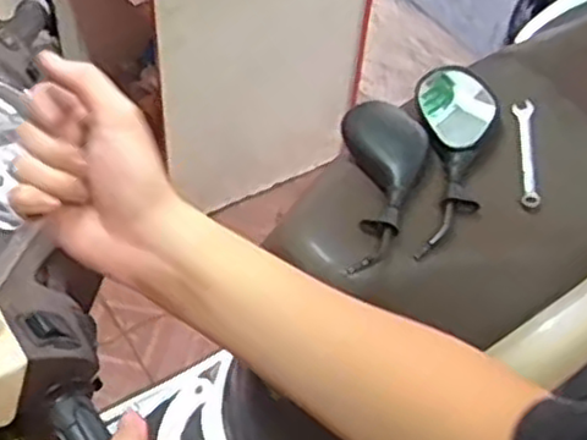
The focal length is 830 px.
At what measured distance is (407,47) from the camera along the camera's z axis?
2524mm

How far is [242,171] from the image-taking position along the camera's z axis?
1999mm

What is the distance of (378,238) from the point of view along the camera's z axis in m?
0.902

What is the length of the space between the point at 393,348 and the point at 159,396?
2.786 feet

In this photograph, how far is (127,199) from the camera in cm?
44.7

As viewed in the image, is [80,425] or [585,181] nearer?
[80,425]

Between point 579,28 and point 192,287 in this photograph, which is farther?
point 579,28

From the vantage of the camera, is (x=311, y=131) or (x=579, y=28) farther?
(x=311, y=131)

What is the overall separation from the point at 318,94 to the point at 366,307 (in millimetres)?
1480

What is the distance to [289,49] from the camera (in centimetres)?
180.9

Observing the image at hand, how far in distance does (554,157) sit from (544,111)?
61 millimetres

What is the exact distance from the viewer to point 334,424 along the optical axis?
482 millimetres

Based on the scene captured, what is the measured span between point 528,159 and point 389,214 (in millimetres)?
209

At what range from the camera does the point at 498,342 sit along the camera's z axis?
1.051m

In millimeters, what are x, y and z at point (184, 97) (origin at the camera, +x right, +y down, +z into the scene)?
(-241, -270, 1806)

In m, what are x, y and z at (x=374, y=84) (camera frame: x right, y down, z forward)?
(0.232, -0.386, 2.367)

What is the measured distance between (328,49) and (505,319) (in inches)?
37.91

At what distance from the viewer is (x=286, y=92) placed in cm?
188.2

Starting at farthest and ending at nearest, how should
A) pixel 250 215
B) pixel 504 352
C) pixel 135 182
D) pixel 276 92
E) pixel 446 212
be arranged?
1. pixel 250 215
2. pixel 276 92
3. pixel 504 352
4. pixel 446 212
5. pixel 135 182

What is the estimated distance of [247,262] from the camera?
18.45 inches

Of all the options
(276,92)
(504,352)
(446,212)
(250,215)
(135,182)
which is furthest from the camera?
(250,215)

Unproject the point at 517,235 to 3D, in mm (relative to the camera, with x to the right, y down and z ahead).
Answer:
(259, 18, 962)

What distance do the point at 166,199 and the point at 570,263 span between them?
69.1 centimetres
